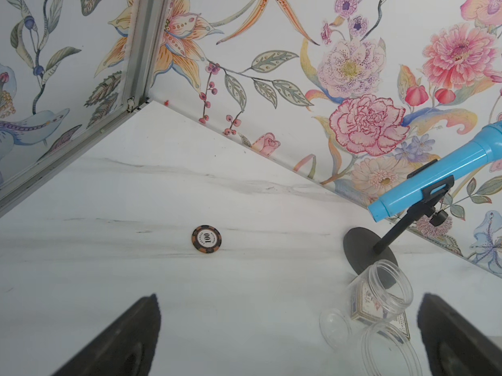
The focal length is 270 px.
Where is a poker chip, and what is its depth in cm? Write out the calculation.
Pixel: (206, 237)
Edges: (191, 239), (221, 239)
Apparent size = 221 - 191 = 30 px
True size ≈ 3.8 cm
Depth = focal length · true size / apparent size = 270 · 3.8 / 30 = 34.2 cm
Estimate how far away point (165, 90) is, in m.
0.562
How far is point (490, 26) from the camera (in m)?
0.458
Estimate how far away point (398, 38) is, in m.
0.477
